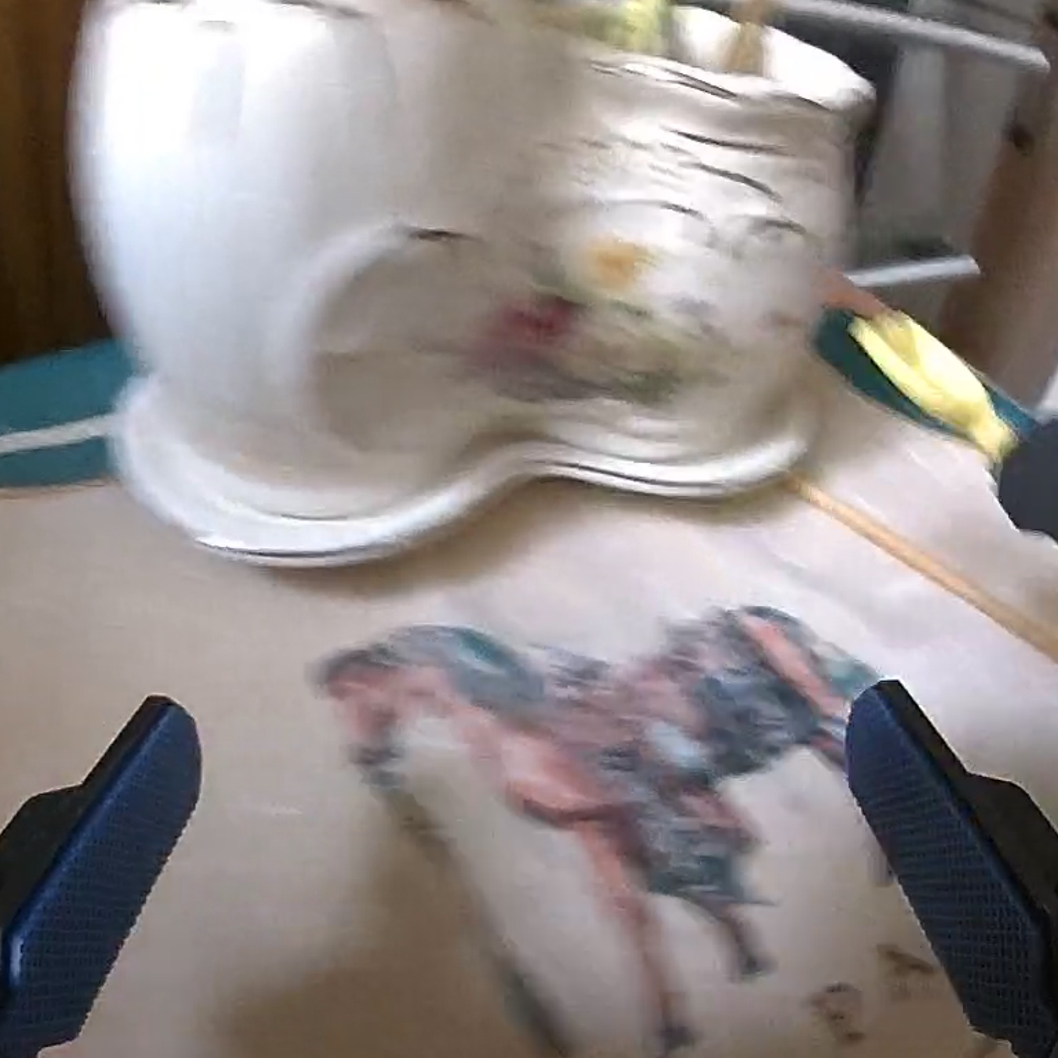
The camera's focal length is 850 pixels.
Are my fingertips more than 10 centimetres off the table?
no
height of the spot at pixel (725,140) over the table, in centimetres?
10.4 centimetres
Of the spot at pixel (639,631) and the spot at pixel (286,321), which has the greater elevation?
the spot at pixel (286,321)
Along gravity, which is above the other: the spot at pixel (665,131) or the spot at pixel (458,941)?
the spot at pixel (665,131)
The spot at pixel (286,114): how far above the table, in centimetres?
11.2 centimetres
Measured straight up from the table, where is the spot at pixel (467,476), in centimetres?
2.2 centimetres
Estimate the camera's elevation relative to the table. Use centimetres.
15.2 centimetres
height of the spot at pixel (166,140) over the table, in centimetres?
10.6 centimetres
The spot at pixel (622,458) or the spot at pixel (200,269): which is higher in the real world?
the spot at pixel (200,269)
